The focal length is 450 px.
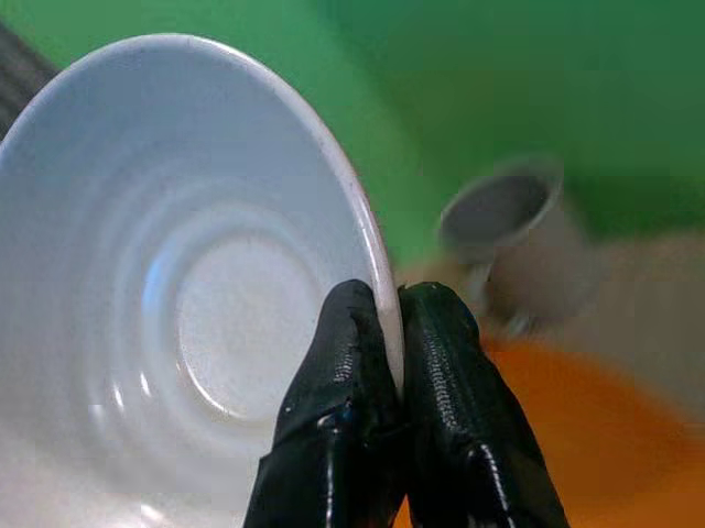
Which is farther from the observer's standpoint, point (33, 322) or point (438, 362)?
point (33, 322)

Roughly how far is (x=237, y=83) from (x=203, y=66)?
0.036 ft

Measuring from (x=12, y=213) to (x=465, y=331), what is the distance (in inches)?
6.02

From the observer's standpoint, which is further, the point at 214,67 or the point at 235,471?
the point at 235,471

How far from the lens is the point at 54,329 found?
158mm

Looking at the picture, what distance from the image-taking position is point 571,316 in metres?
0.29

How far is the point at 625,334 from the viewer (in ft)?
0.88

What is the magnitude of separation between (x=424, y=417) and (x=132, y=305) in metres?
0.13

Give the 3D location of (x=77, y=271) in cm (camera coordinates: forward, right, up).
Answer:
(15.6, -9.7, -0.4)

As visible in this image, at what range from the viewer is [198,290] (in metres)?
0.15

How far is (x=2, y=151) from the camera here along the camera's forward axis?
13.8 centimetres

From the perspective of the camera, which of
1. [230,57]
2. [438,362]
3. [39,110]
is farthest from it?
[39,110]

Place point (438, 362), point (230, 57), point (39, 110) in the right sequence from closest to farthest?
point (438, 362)
point (230, 57)
point (39, 110)

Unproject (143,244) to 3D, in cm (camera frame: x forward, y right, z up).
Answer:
(15.5, -7.3, 0.5)

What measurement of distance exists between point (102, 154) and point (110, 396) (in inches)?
3.33

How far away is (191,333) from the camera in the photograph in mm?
152

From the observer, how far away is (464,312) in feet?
0.25

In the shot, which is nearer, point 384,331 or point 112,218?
point 384,331

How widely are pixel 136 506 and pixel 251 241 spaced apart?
0.314 ft

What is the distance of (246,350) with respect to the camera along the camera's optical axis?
0.459ft

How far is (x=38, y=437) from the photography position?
155 millimetres

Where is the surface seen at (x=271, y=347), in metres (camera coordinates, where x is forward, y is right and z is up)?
(0.135, -0.025, -0.026)
